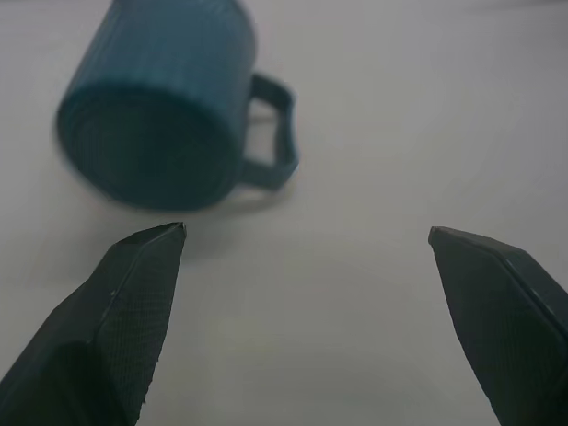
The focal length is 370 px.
Seen from the camera, point x=153, y=243 lies at a depth of 3.0 in.
Looking through the camera, point x=214, y=122 is about 4.8 in away.
In camera coordinates, point x=59, y=143 has a depth of 4.9 in.
Point x=478, y=376 is at a depth of 3.0 in.
Point x=63, y=112 sits 4.6 in from the camera.
Out of point x=463, y=319 and point x=120, y=397, closest to the camera is point x=120, y=397.
